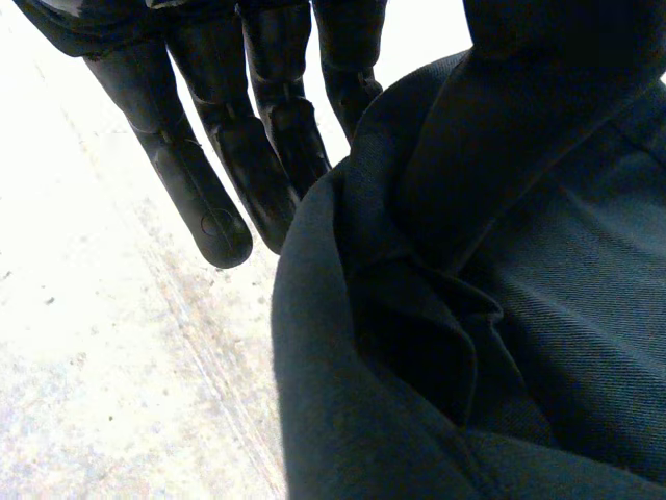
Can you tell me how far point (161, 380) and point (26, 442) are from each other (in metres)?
0.157

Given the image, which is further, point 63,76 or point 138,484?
point 63,76

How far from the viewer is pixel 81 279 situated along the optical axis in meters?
0.549

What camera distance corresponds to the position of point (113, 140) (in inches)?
24.26

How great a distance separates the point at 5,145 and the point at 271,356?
47.4 cm

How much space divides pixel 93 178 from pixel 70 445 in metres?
0.357

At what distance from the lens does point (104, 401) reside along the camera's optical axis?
52.0 centimetres

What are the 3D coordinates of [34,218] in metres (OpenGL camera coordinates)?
(-0.405, 0.048, -0.548)

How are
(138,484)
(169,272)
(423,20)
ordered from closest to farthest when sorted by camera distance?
(138,484) < (169,272) < (423,20)

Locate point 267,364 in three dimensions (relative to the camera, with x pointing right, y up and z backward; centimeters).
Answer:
(-9.9, -16.6, -61.2)

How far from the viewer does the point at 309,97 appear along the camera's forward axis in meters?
0.776

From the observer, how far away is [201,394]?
0.565 meters

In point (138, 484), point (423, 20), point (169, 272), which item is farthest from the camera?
point (423, 20)

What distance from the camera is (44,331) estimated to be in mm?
517

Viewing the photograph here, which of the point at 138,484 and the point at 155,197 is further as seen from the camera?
the point at 155,197

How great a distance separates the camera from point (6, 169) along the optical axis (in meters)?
0.551

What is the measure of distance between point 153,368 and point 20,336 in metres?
0.162

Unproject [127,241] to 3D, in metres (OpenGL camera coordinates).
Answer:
(-0.297, 0.018, -0.584)

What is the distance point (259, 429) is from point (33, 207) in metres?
0.436

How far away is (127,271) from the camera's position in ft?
1.881

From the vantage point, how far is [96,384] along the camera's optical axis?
1.712 feet

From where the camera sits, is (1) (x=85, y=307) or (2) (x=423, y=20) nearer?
(1) (x=85, y=307)

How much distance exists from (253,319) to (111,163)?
315 mm
